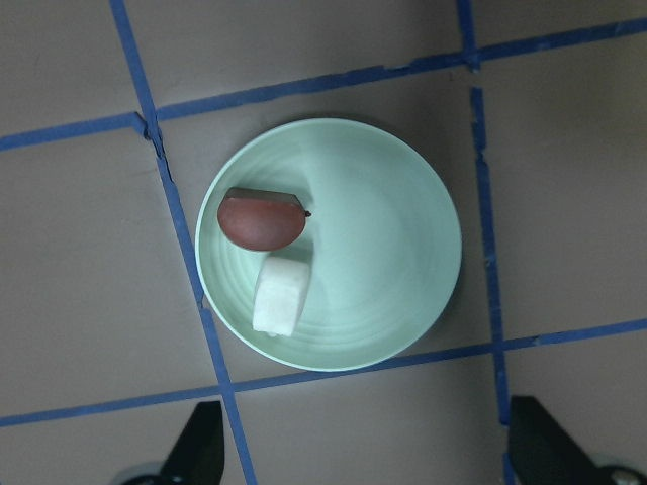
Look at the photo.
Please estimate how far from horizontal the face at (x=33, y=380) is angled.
0°
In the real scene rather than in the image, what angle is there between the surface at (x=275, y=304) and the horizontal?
3°
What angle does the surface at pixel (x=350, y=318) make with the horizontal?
17°
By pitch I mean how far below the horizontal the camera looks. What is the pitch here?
71°
